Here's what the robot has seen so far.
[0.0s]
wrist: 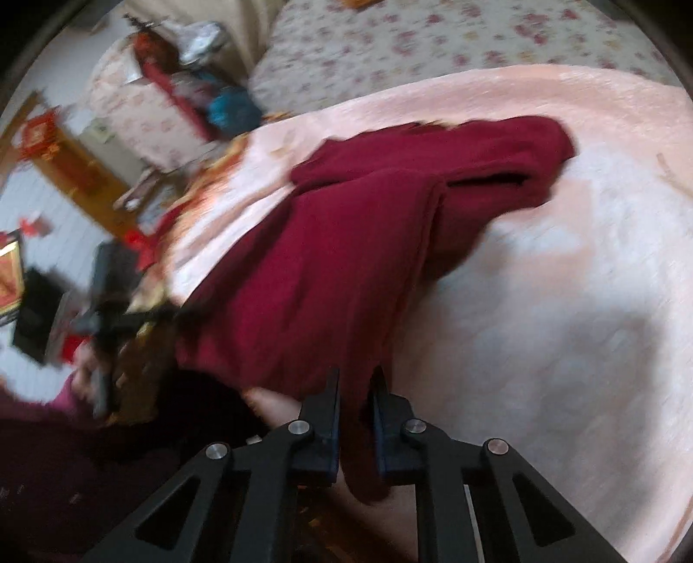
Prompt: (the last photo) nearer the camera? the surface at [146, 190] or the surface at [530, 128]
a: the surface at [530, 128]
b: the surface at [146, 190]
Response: a

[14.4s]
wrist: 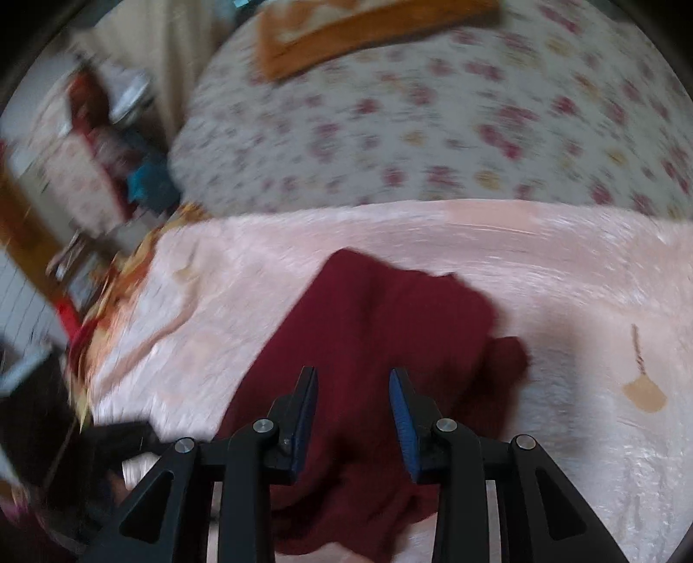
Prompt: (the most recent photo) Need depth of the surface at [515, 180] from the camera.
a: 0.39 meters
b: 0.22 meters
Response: b

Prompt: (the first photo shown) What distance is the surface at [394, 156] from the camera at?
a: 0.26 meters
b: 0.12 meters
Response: a

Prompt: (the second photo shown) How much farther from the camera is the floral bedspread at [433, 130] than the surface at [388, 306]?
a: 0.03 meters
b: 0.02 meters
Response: a

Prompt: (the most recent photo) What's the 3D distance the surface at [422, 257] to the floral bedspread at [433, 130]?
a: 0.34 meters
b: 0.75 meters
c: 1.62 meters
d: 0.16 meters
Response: d

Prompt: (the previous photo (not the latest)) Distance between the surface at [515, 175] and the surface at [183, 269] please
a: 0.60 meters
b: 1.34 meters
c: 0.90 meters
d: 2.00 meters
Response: a

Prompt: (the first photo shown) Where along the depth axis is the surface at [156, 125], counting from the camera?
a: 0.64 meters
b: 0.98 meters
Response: b

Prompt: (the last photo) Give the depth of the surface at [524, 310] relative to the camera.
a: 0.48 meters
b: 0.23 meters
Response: b

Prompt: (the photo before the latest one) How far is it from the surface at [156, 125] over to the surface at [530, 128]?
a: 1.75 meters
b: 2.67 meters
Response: a

